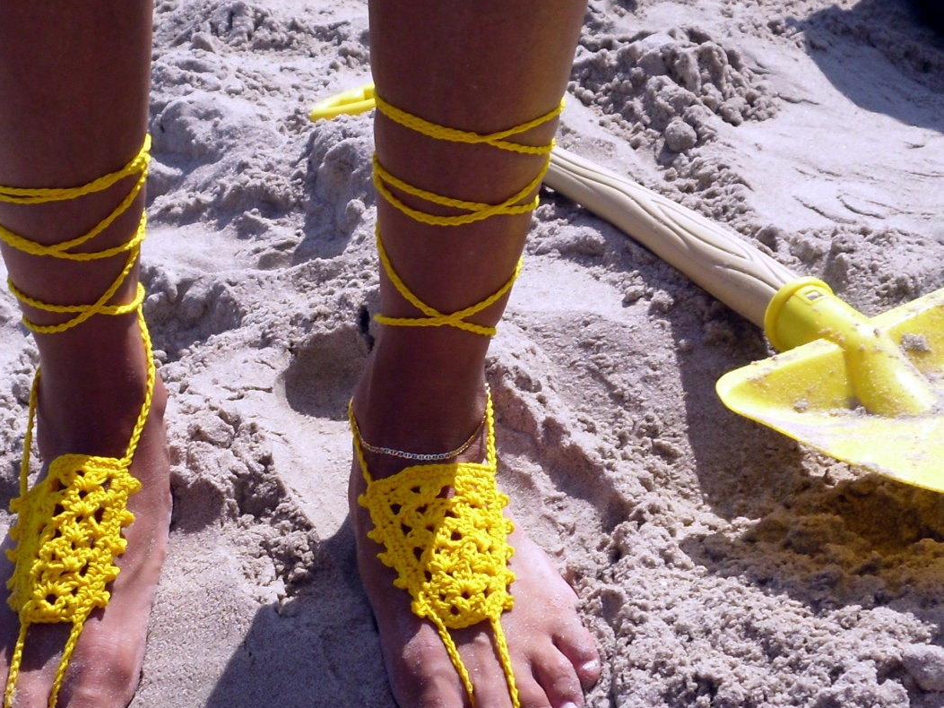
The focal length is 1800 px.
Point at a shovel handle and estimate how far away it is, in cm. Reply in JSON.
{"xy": [672, 234], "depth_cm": 97.2}
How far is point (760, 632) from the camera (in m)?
0.78
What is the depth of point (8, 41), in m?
0.76
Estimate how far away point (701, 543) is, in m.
0.85
